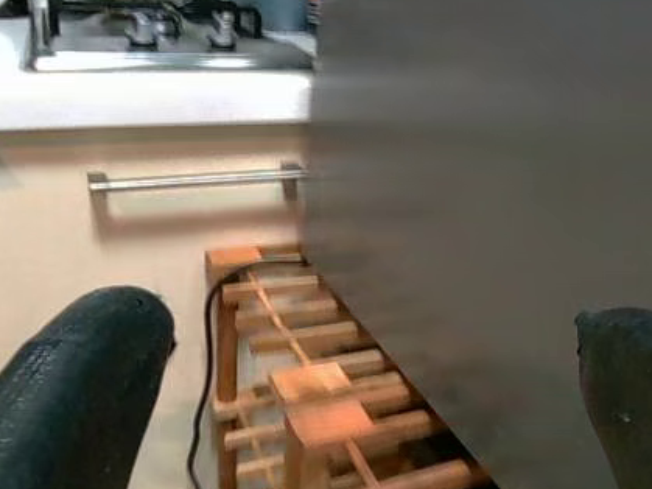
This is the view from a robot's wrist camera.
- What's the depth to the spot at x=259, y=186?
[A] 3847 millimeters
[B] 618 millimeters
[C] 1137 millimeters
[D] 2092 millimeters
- B
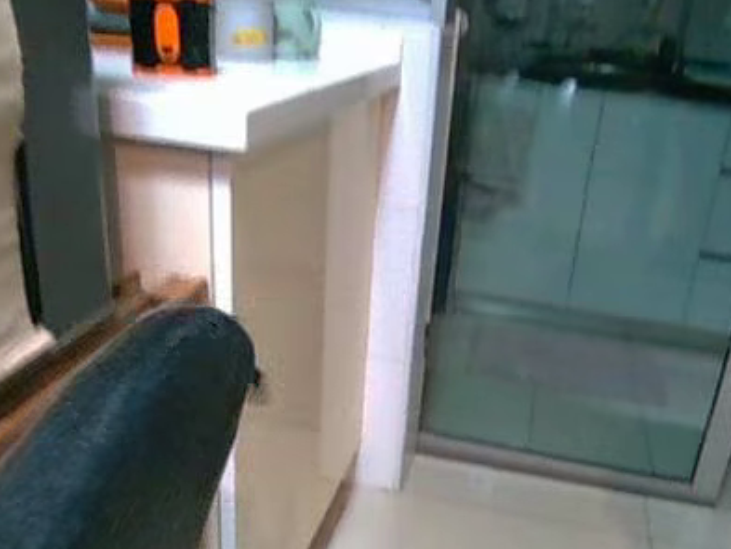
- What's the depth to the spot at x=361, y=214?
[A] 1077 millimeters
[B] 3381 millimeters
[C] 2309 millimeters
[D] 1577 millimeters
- A
